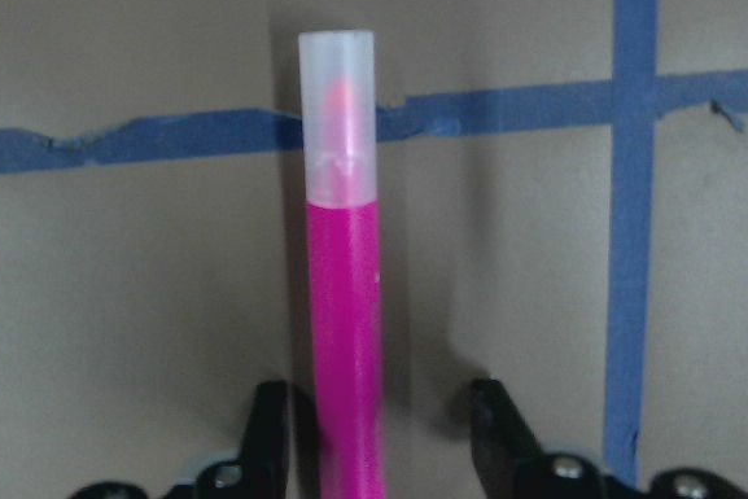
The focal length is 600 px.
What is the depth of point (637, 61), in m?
0.14
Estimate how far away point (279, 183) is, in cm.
13.8
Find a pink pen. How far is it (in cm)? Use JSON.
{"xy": [337, 58], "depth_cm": 12.1}
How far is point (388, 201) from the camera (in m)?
0.14
